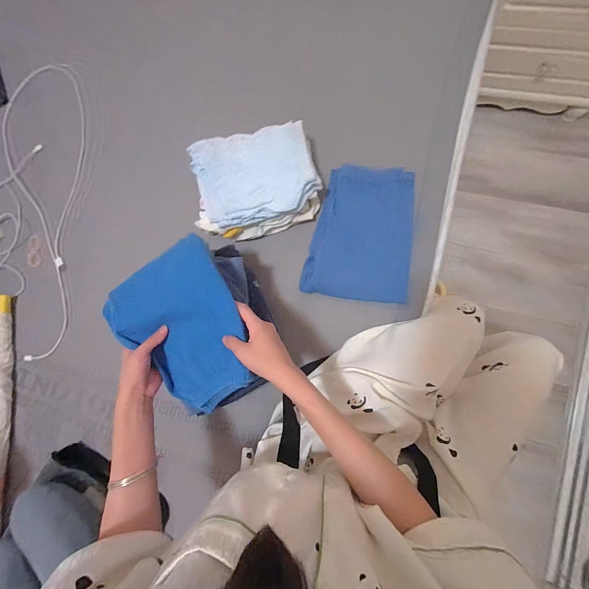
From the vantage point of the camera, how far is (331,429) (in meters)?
0.323

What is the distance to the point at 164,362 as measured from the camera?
0.422 m

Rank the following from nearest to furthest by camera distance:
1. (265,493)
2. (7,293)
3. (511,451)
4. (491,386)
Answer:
1. (265,493)
2. (511,451)
3. (491,386)
4. (7,293)

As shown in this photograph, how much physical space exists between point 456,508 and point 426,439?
88 millimetres

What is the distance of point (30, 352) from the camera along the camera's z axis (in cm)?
63.8

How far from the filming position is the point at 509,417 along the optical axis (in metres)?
0.434

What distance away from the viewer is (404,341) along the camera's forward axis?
0.464 meters

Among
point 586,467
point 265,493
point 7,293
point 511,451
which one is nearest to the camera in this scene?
point 265,493

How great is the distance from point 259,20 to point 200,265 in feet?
3.617

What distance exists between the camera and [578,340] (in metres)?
0.895

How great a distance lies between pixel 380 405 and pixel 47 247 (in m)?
0.826

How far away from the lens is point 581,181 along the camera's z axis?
0.946 metres

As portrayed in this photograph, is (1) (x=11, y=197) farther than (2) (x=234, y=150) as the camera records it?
Yes

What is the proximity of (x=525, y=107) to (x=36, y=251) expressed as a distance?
5.019ft

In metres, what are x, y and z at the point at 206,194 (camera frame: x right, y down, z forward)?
(-0.182, -0.206, 0.555)

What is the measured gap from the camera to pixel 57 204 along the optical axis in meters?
0.673

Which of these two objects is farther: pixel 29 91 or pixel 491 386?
pixel 29 91

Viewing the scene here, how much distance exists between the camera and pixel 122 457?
0.353m

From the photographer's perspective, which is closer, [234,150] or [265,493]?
[265,493]

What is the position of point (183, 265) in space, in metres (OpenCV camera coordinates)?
(-0.166, -0.043, 0.402)

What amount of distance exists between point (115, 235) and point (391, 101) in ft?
2.423

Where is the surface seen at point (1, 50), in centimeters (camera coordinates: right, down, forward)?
(-80.8, -67.3, 74.3)

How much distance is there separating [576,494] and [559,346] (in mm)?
448
